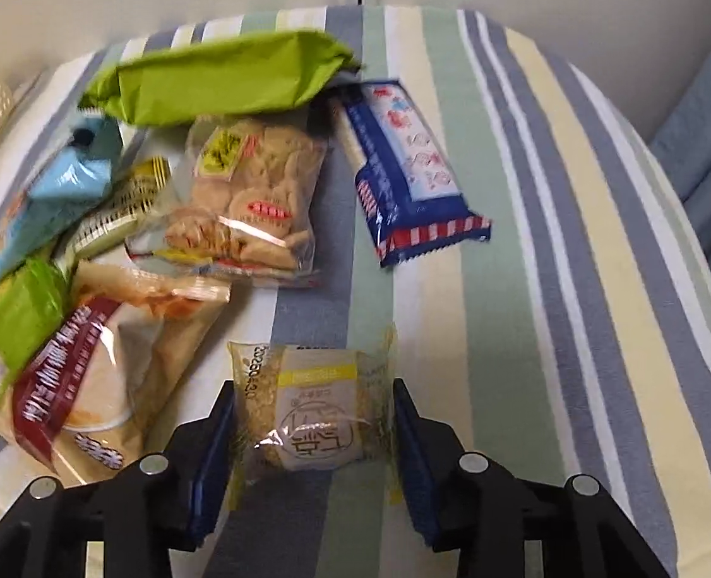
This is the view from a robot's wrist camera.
1. What distance is point [415, 148] from the camera at? Answer in cm. Tell me briefly.
17.7 cm from the camera.
2. What distance is point [137, 239] from the camera at? Answer in cm. Tell me briefly.
13.9 cm from the camera.
3. What distance is point [466, 101] from the camera at? Answer in cm. Tell me briefly.
23.0 cm from the camera.
4. What distance is point [115, 331] from the camera at? Answer in cm. Tell me briefly.
11.1 cm from the camera.
5. What distance is point [330, 130] from the camera at? Answer in cm. Tell me briefly.
20.9 cm from the camera.
